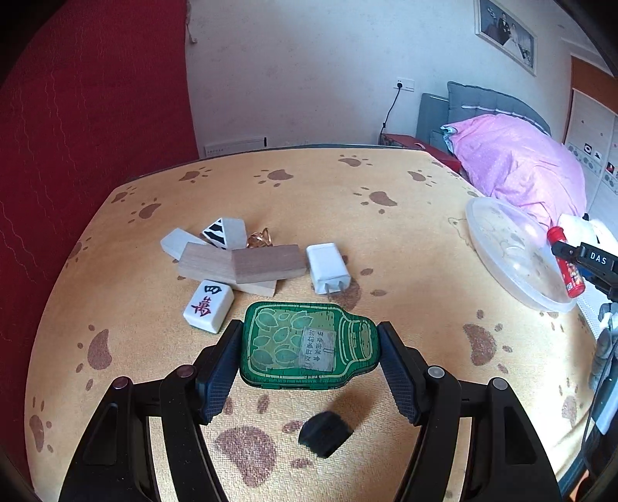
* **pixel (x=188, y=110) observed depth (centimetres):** 103.3
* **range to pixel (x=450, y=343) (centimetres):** 17.2
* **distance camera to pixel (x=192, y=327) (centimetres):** 17.9
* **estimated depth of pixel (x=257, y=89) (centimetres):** 112.8
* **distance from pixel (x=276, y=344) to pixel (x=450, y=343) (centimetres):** 15.8
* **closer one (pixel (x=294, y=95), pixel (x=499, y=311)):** pixel (x=499, y=311)
